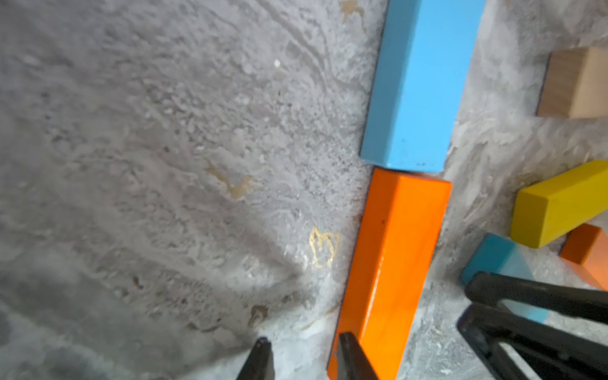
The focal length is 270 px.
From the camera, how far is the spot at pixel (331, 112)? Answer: About 89 mm.
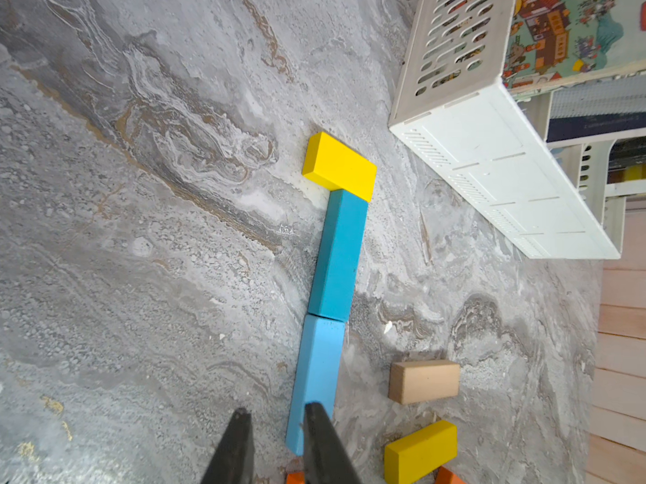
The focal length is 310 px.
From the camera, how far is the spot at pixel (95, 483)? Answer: About 139 mm.
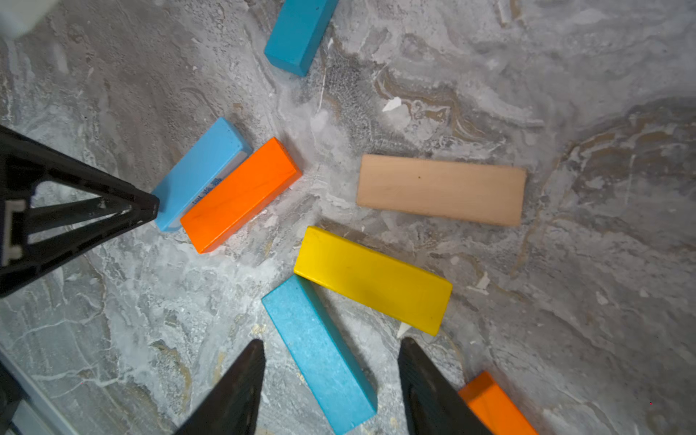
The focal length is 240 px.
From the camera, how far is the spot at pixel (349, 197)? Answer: About 166 mm.
